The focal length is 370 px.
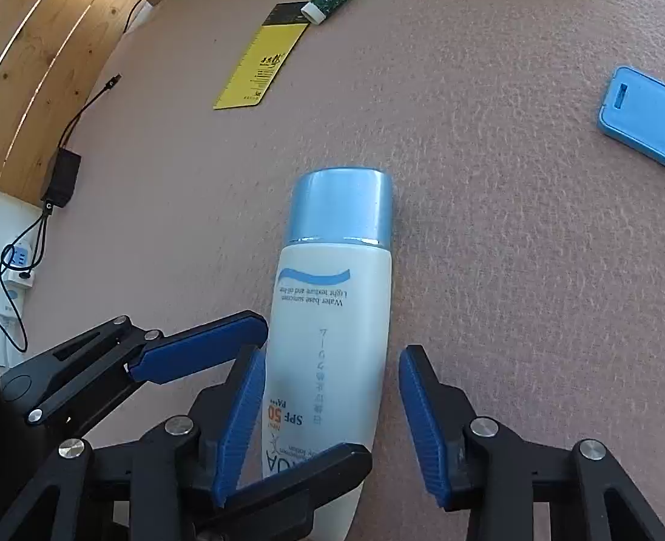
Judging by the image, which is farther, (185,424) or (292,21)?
(292,21)

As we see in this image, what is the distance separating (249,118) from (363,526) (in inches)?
8.86

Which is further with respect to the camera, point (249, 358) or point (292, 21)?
point (292, 21)

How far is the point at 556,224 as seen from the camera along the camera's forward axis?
0.374 feet

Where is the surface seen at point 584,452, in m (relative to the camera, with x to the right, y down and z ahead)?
(0.058, 0.043, 0.065)

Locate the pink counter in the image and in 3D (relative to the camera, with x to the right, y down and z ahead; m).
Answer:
(541, 292), at (0.071, 0.008, 0.113)

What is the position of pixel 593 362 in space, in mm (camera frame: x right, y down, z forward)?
(85, 31, 98)

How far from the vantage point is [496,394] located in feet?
0.373

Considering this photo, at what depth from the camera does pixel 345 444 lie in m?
0.094

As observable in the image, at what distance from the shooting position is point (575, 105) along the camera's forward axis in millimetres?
115

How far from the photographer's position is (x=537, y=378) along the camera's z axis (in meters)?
0.108

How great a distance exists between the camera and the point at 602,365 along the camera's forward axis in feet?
0.316

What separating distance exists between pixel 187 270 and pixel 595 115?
223mm

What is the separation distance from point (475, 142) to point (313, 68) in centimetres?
11.2

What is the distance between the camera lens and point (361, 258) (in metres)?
0.124

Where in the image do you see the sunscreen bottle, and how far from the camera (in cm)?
(329, 353), 12.0 cm

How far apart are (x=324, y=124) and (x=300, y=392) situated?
0.423 ft

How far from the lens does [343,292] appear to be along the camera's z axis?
0.400ft
